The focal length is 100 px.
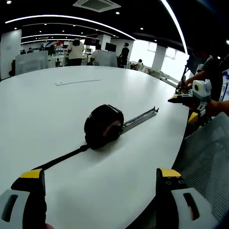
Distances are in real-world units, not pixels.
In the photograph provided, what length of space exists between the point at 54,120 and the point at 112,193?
226mm

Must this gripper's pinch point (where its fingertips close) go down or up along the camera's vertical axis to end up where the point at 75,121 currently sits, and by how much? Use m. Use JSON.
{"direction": "up", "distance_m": 0.048}

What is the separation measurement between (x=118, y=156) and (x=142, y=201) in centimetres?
10.7

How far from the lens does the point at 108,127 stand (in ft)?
0.60

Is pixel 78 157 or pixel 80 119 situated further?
pixel 80 119

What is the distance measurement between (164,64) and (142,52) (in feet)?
4.92

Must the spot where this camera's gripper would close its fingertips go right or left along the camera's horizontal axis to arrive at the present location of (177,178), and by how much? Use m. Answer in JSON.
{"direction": "right", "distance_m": 0.072}

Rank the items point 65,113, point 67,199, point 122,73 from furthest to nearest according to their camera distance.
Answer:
point 122,73 → point 65,113 → point 67,199

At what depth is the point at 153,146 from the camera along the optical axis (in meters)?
0.25

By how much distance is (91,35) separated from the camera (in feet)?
17.21

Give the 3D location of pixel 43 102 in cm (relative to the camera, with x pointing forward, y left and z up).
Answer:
(29.1, 24.7, 4.5)

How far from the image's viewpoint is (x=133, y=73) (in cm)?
117.5

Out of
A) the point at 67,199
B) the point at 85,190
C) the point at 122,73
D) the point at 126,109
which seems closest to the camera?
the point at 67,199

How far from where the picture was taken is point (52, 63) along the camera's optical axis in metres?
2.63

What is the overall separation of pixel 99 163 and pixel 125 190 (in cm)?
7.1

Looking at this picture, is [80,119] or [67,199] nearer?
[67,199]

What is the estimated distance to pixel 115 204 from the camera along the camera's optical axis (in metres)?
0.12

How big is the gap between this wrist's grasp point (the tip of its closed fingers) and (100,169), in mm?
67

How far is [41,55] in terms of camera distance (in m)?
0.86

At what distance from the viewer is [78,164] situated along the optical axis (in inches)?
6.38

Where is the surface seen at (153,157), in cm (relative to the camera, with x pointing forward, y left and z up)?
(21.4, -9.5, -10.1)

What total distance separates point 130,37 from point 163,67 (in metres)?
2.81

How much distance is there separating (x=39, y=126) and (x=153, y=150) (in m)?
0.30

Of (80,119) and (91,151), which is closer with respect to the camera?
(91,151)

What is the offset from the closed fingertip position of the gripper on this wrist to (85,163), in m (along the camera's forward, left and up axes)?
(0.056, 0.047, -0.026)

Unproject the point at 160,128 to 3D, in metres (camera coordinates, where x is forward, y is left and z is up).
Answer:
(0.322, -0.159, -0.044)

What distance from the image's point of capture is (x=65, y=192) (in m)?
0.11
